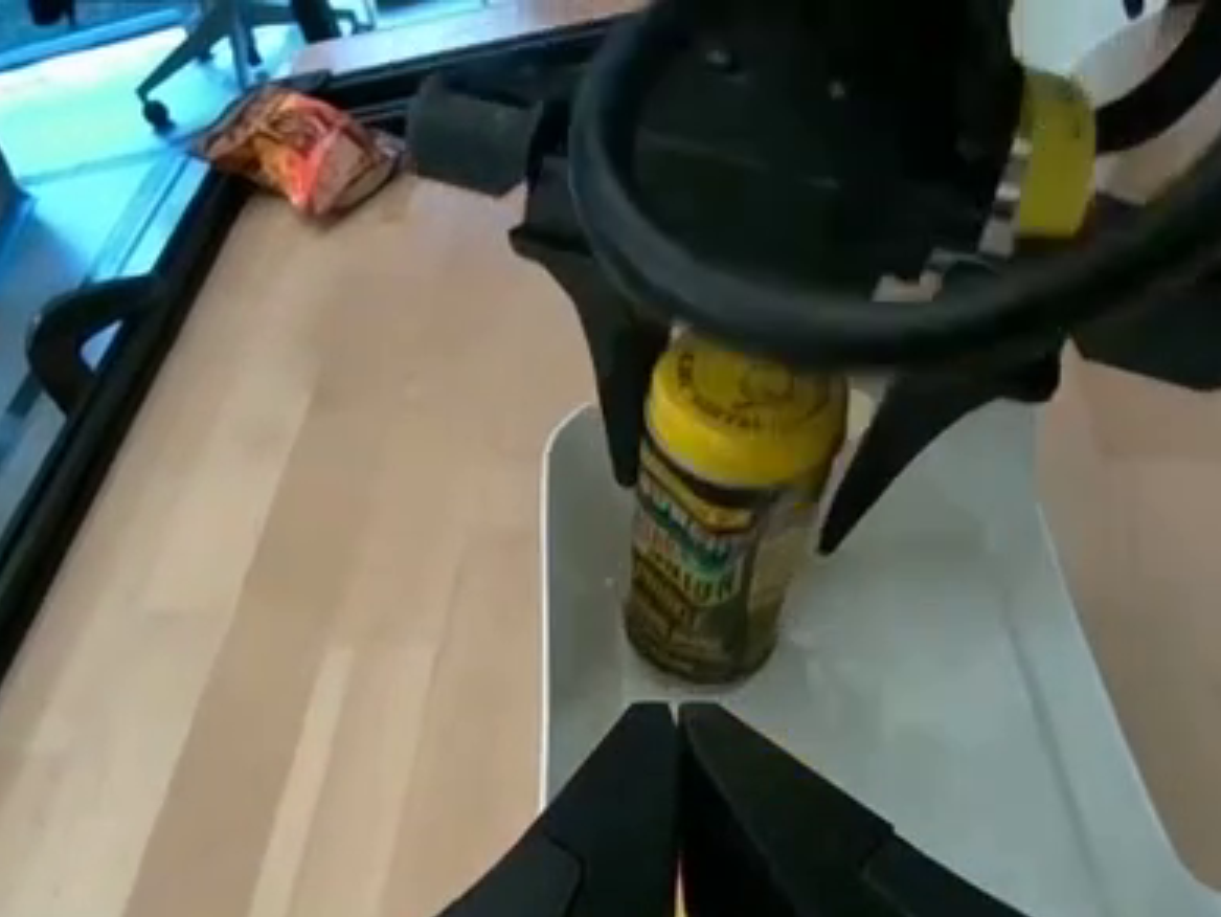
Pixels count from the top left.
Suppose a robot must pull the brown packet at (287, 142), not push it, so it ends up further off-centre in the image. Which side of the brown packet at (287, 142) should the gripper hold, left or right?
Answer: left
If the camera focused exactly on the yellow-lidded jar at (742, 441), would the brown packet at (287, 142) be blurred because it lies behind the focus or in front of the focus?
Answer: behind the focus
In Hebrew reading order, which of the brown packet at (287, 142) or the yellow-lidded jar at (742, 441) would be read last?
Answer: the brown packet
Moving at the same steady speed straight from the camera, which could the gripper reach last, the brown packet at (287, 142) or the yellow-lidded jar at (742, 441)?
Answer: the brown packet
